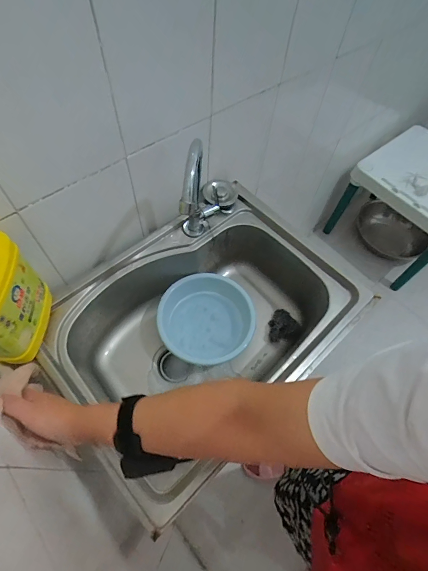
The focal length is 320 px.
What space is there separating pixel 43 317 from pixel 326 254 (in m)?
1.471

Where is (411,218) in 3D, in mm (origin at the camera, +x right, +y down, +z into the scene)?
(769, -263, 1257)

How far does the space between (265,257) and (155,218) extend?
0.288 m

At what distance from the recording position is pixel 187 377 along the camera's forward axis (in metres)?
0.741

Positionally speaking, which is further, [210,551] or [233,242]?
[210,551]

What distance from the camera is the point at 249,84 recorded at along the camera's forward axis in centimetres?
114.4

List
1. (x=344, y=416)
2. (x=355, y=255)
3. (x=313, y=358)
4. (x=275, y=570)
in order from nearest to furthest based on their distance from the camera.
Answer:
(x=344, y=416) → (x=313, y=358) → (x=275, y=570) → (x=355, y=255)

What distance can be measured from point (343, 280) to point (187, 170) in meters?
0.417

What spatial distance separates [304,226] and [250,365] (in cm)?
118.2

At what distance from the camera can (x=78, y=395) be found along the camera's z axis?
56.6cm

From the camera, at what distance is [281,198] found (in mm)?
1717

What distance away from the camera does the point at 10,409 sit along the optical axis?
39.7 centimetres

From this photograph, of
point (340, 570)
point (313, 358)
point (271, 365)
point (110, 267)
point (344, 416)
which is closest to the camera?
point (344, 416)

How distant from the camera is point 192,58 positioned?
624mm

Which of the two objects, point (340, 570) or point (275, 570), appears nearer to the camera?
point (340, 570)

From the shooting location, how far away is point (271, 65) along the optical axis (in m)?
0.980

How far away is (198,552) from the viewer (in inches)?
40.24

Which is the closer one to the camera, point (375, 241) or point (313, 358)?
point (313, 358)

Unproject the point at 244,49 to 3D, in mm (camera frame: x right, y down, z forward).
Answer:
(89, -696, 949)

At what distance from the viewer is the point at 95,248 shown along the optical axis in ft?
2.300

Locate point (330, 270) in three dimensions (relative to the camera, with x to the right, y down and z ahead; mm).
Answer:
(256, -33, 710)

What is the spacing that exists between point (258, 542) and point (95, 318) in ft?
3.045

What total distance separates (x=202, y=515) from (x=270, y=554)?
24.4cm
